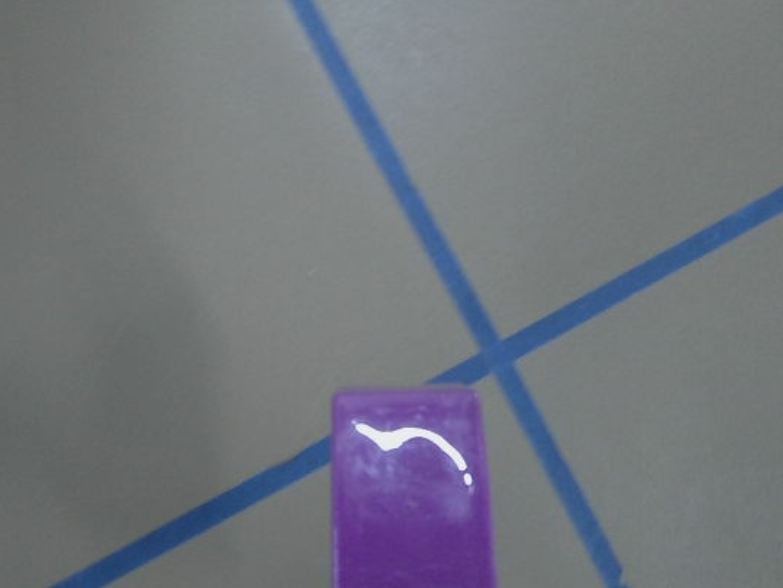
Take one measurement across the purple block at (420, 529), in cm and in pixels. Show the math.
Real size ~ 3.1 cm
Endpoints: (334, 530), (491, 529)
Size in the image = sqrt((491 - 334)**2 + (530 - 529)**2) = 157 px
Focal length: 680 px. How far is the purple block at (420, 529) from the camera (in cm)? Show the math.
Distance from the camera = focal length * real size / size in the image = 680 * 3.1 / 157 = 13.4 cm
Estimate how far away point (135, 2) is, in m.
0.295
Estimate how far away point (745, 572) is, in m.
0.278
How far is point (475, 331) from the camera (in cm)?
28.4
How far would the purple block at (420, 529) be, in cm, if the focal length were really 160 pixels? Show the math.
Distance from the camera = focal length * real size / size in the image = 160 * 3.1 / 157 = 3.2 cm
